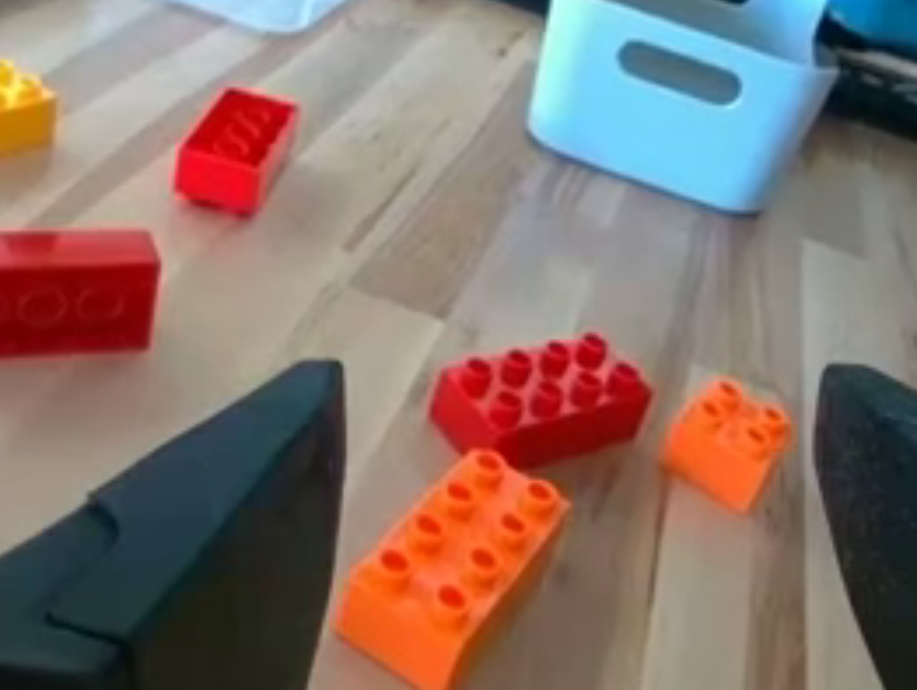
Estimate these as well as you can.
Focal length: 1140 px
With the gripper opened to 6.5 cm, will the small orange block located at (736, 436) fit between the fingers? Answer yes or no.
Yes
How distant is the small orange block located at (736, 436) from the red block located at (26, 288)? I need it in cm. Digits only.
21.6
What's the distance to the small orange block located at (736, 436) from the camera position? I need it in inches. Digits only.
13.9
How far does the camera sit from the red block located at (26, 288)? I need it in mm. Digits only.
318
